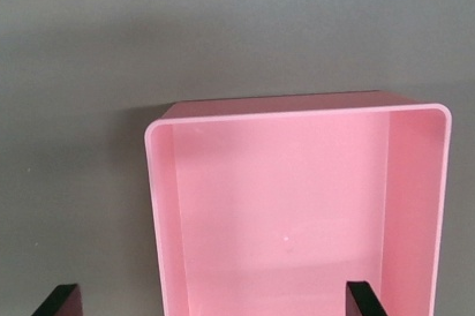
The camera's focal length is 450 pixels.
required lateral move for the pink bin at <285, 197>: right
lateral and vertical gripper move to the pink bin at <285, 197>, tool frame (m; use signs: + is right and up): [0.057, -0.049]
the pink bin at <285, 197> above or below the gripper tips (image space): above
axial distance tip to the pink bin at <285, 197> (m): 0.300
